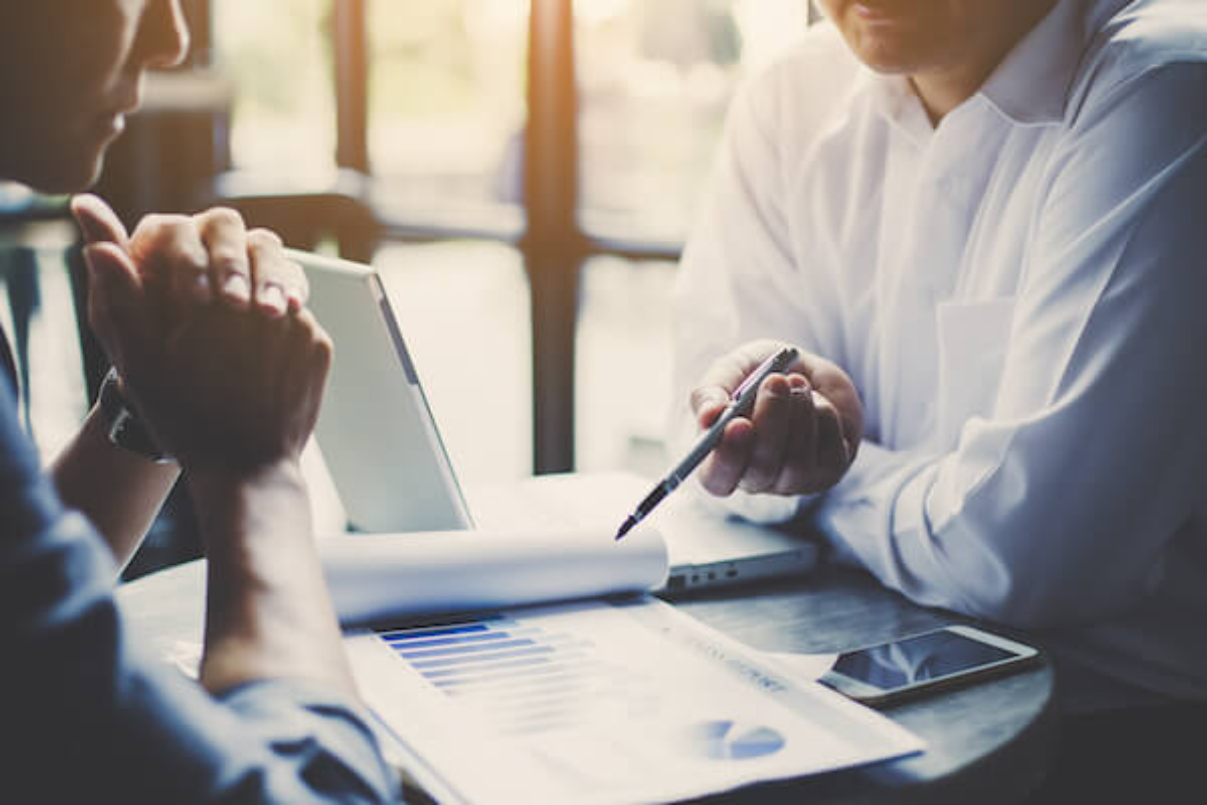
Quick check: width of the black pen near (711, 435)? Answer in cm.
About 1.1 centimetres.

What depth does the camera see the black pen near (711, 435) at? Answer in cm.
It's roughly 104.7 centimetres from the lens.

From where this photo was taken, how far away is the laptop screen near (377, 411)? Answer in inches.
Around 42.4 inches.

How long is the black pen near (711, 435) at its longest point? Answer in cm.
Probably 15.9 centimetres.

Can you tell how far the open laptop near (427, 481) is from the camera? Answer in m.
Depth: 1.082 metres.

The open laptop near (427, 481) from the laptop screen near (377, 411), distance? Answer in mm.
I'd say 54 millimetres.

